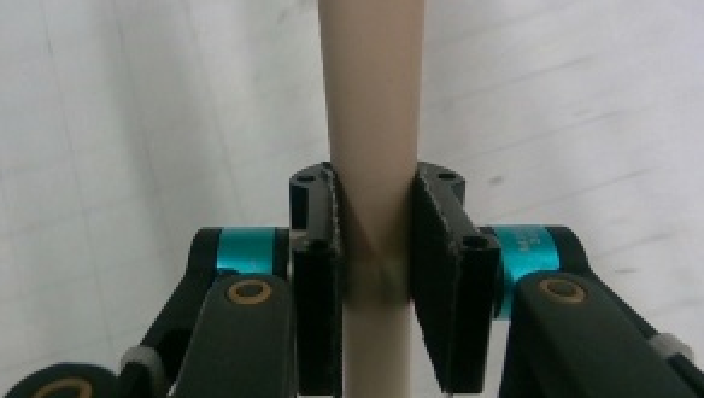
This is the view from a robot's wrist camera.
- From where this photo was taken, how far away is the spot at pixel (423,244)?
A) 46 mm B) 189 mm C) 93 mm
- C
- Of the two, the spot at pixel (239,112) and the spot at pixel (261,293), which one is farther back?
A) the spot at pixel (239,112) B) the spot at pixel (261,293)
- A
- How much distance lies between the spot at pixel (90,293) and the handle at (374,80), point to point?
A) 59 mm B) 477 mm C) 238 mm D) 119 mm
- D
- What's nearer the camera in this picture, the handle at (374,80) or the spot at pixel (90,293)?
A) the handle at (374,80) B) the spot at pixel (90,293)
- A
